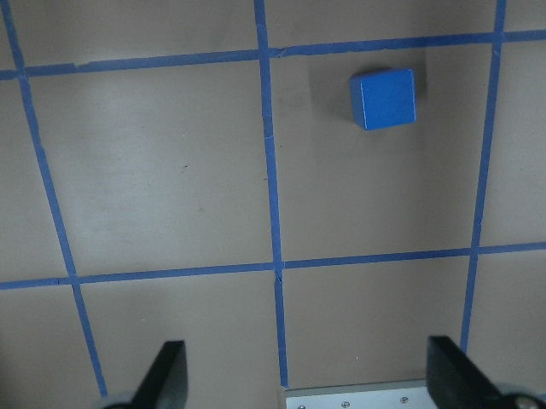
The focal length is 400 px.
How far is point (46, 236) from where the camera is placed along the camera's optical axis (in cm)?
45.1

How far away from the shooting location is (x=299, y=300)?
49.0 cm

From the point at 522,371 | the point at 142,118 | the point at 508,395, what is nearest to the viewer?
the point at 508,395

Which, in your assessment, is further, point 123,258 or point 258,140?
point 123,258

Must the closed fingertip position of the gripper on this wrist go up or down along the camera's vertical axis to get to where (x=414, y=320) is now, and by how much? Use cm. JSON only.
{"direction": "down", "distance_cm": 8.9}

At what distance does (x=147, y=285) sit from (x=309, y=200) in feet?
0.721

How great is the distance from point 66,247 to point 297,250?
26.8 centimetres

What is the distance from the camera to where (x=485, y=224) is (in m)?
0.463

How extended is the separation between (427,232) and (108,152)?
0.369 meters

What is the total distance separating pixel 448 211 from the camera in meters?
0.456

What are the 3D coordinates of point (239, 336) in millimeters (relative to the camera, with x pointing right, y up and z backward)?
(-44, -166, -505)

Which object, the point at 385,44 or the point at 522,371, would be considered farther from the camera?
the point at 522,371

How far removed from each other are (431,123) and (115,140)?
1.101 ft

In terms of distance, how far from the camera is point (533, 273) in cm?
48.6

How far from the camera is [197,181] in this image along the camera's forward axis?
0.436m

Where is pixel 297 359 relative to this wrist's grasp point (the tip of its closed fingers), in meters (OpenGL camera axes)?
(0.018, -0.144, -0.359)

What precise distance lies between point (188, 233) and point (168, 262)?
0.152 ft

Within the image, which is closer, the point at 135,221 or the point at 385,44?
the point at 385,44

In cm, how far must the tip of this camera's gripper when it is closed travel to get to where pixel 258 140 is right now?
29.3

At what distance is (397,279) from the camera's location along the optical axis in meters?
0.484

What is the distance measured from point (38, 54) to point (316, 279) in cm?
38.3

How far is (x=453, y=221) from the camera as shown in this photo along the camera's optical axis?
0.460 metres

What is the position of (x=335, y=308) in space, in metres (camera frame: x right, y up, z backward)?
(0.077, -0.128, -0.495)

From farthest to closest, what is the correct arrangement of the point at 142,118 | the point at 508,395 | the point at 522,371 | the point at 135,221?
the point at 522,371 > the point at 135,221 > the point at 142,118 > the point at 508,395

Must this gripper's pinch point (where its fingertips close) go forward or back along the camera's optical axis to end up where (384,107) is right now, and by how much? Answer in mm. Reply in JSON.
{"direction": "forward", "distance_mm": 206}

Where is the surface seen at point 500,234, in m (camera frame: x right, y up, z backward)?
(0.268, -0.034, -0.468)

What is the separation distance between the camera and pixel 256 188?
441 millimetres
